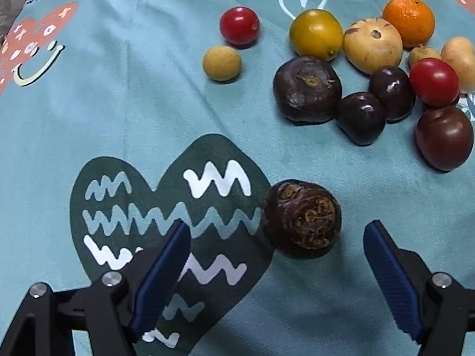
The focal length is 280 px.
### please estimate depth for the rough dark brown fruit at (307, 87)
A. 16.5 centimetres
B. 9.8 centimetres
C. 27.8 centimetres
A.

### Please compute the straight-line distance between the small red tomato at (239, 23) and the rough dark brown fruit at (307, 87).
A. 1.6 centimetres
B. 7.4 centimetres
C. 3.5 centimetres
B.

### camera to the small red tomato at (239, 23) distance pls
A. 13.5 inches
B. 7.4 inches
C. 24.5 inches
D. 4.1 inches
B.

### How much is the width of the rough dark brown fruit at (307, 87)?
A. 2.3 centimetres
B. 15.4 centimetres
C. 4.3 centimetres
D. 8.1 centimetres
C.

